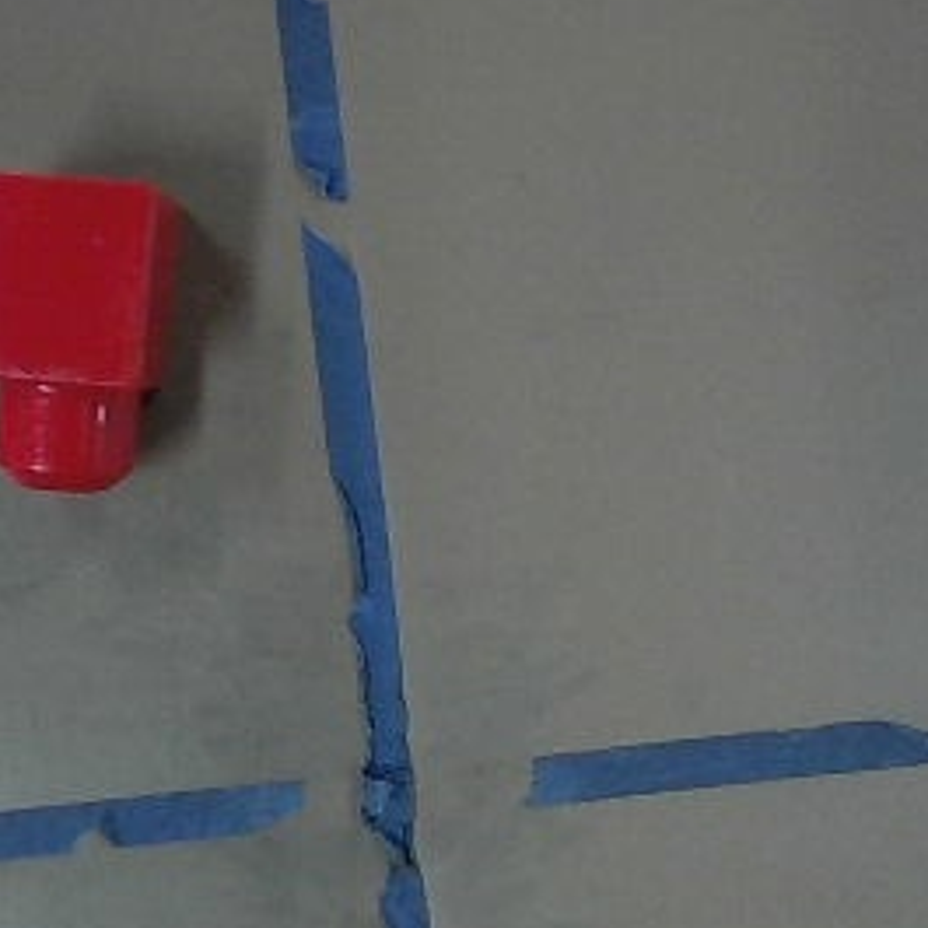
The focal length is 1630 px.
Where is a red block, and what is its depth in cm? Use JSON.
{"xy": [78, 250], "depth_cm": 29.0}
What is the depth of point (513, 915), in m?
0.331
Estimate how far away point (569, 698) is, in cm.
32.8
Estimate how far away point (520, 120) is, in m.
0.321
